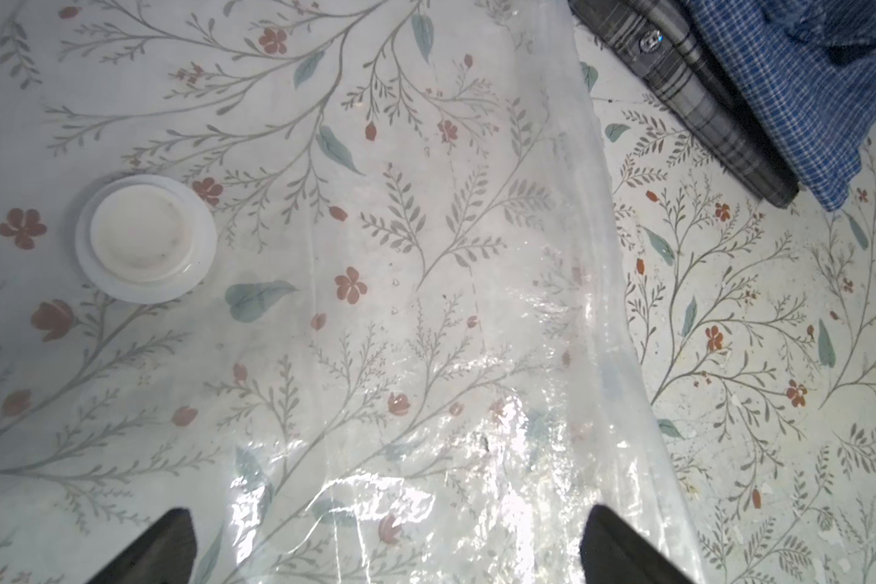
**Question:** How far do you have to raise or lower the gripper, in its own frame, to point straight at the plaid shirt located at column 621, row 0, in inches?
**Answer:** 5.2 up

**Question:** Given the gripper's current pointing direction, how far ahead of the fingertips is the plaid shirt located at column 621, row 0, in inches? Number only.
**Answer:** 10.1

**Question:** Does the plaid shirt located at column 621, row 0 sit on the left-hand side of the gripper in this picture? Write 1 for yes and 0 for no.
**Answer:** 0

